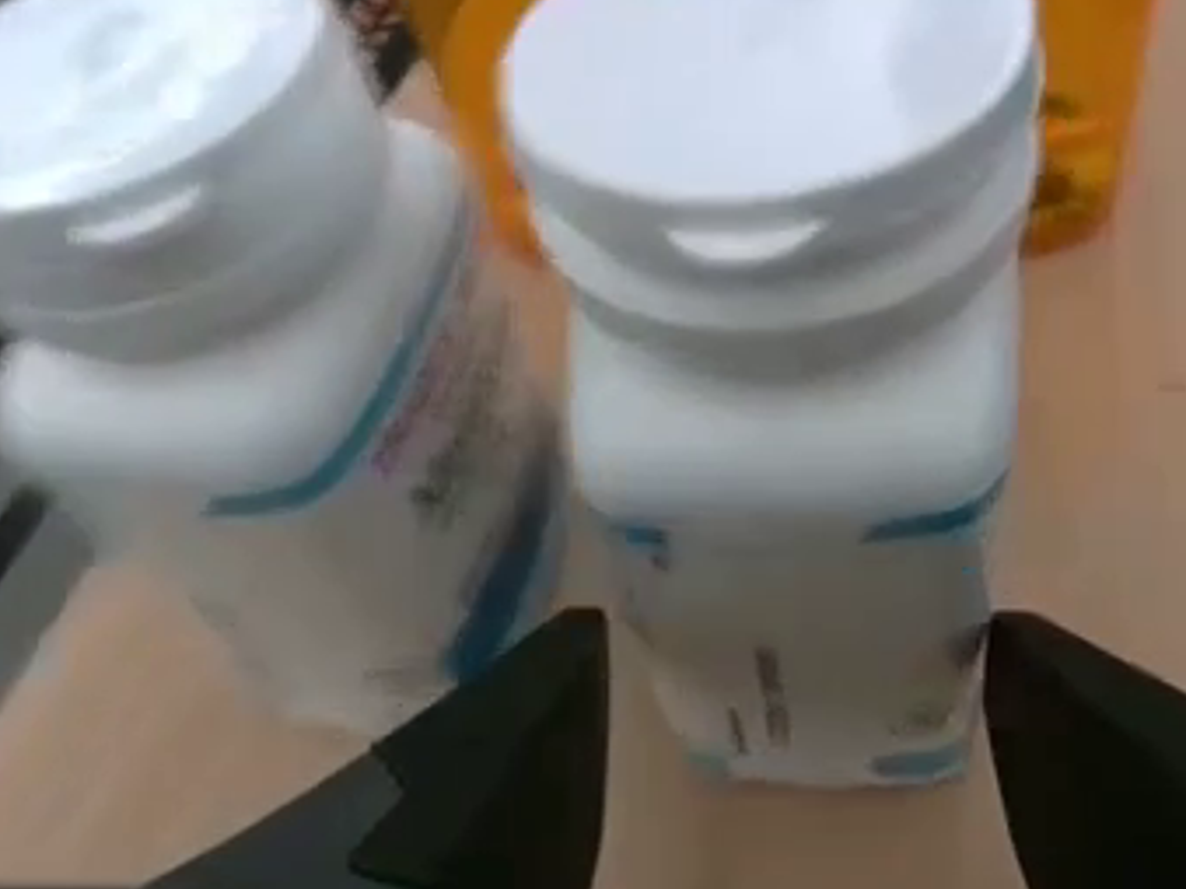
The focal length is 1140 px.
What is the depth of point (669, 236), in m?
0.07
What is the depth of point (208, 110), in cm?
8.7
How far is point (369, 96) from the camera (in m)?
0.10
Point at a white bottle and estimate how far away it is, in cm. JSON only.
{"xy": [781, 330], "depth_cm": 7.5}
